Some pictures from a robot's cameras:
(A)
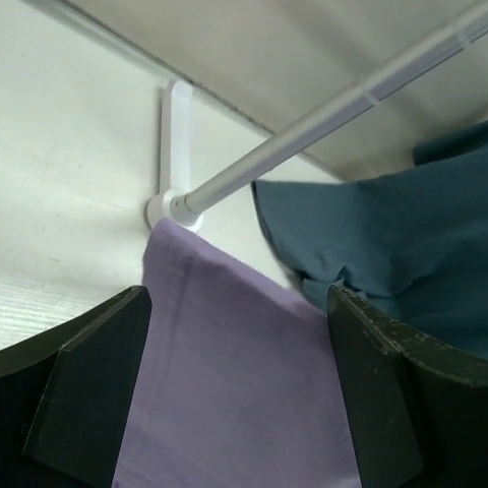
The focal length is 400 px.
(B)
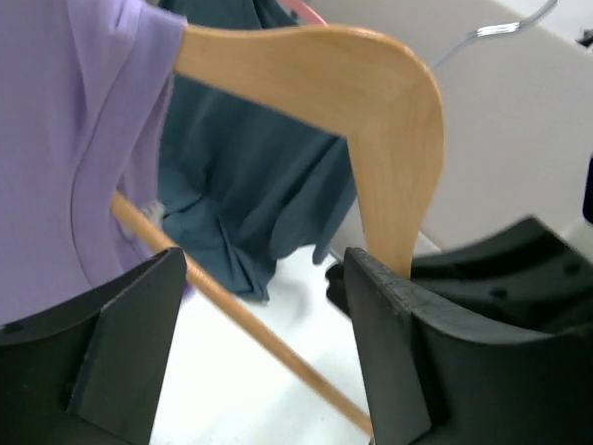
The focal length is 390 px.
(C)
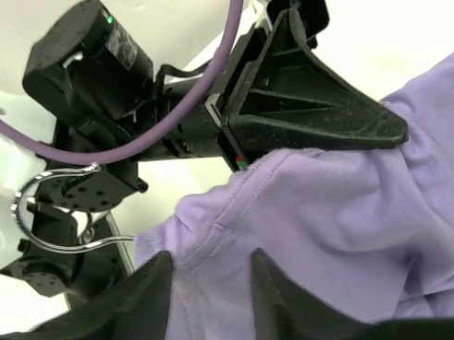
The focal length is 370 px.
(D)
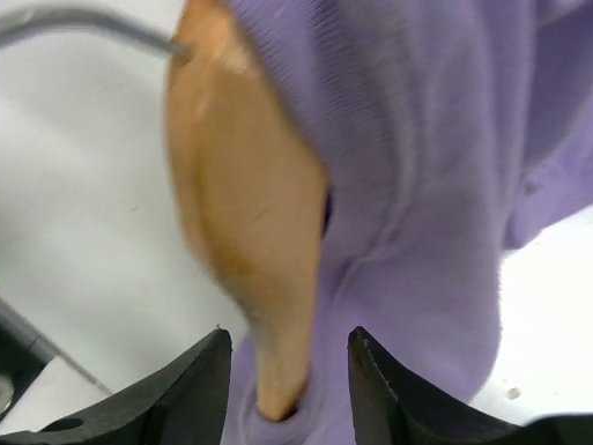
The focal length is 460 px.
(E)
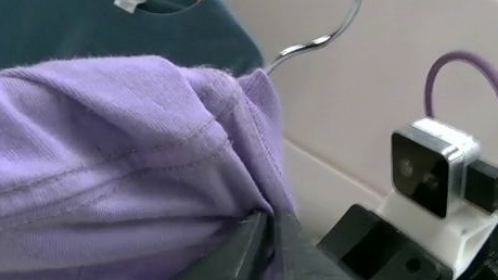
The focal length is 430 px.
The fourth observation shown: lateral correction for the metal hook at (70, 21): left
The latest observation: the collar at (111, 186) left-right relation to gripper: left
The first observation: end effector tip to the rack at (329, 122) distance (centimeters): 19.9
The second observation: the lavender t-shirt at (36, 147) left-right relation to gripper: left
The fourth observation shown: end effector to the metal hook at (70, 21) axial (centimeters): 36.4
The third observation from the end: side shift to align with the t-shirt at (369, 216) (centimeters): right: 7.5
